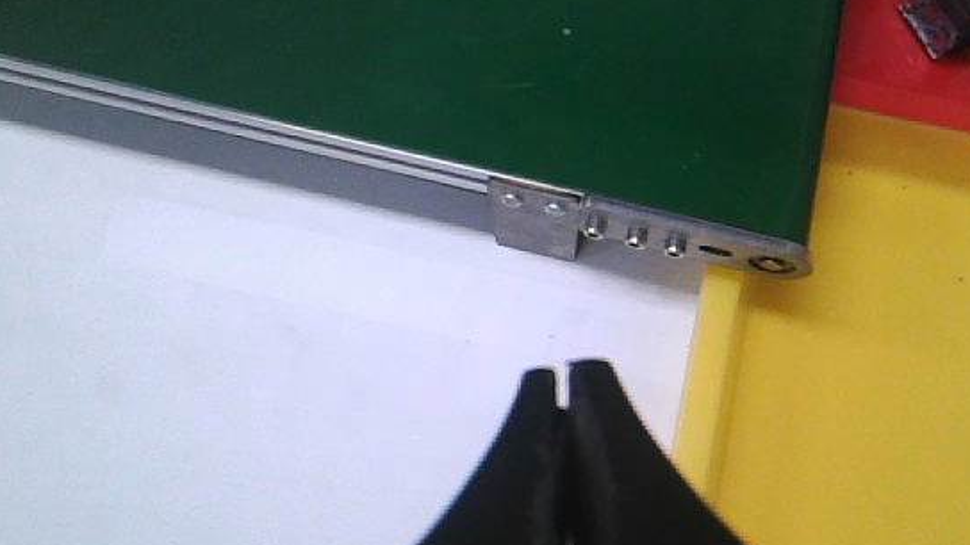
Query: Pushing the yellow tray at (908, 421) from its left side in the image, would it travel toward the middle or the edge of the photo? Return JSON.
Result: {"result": "the edge"}
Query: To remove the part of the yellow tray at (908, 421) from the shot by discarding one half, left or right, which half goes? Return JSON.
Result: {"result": "right"}
